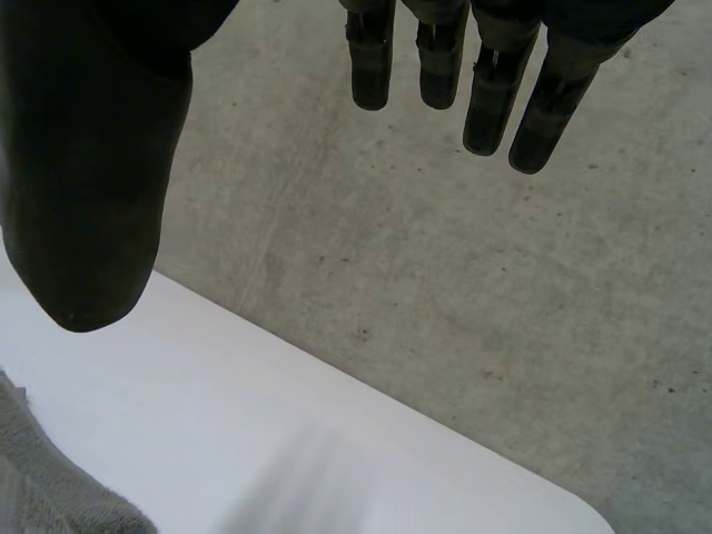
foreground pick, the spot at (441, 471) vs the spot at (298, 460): the spot at (298, 460)
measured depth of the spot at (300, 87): 68.2 cm
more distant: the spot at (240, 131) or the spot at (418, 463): the spot at (240, 131)
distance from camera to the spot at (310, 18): 66.6 cm
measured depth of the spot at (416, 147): 65.6 cm
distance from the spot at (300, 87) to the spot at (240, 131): 12.1 cm
